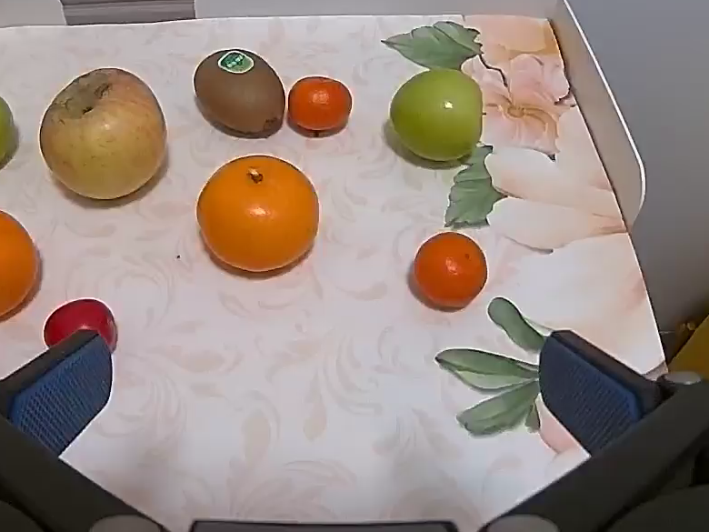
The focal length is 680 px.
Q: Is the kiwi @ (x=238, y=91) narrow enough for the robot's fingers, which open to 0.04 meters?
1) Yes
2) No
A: 2
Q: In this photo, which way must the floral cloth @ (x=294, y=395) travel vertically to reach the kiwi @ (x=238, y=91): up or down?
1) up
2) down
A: 1
